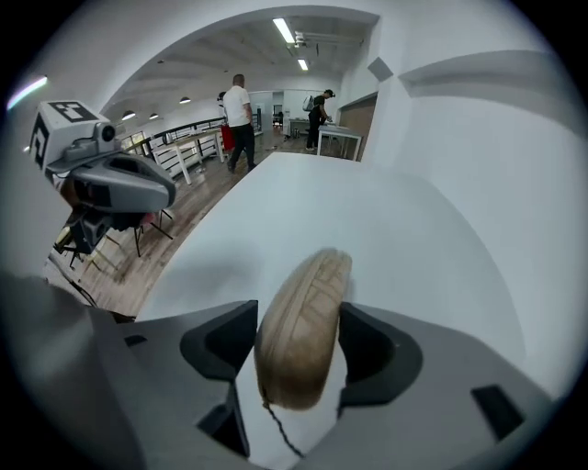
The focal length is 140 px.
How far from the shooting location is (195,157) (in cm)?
273.2

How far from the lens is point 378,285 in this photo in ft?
0.71

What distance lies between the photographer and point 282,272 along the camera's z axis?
0.23m

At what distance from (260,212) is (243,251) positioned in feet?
0.39

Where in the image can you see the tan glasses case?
[310,280]

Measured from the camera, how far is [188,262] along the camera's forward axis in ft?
0.74

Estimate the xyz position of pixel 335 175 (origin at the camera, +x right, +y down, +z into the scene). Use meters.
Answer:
(0.158, -0.237, 0.519)

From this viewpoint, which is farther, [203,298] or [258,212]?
[258,212]

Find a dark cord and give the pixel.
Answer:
(280, 429)

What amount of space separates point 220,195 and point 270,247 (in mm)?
1917

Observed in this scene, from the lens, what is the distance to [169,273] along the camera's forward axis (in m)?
0.20

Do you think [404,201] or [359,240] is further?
[404,201]

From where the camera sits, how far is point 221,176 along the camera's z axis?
2231 mm

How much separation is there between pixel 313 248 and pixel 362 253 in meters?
0.10

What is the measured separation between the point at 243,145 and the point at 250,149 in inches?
6.75

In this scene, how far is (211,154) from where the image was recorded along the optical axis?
122.55 inches

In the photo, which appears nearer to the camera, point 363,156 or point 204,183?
point 363,156

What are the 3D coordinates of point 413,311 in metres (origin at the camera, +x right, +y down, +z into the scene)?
(0.202, 0.132, 0.177)

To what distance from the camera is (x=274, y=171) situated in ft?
1.71
